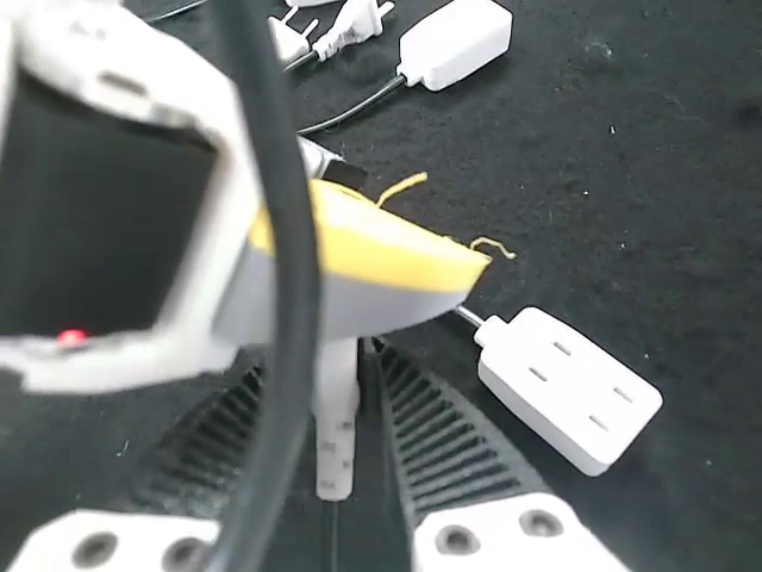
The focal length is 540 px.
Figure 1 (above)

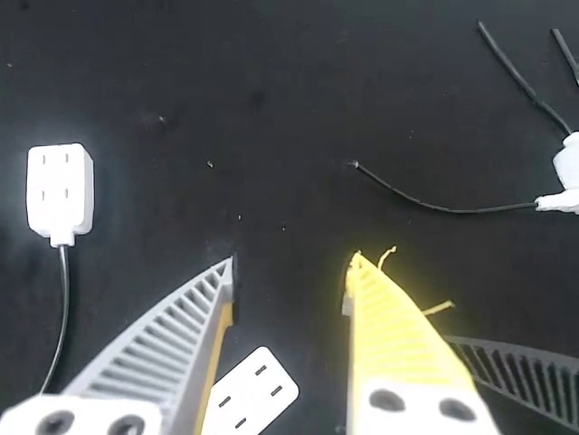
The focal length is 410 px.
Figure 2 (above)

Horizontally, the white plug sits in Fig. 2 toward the left.
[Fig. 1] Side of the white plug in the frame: right.
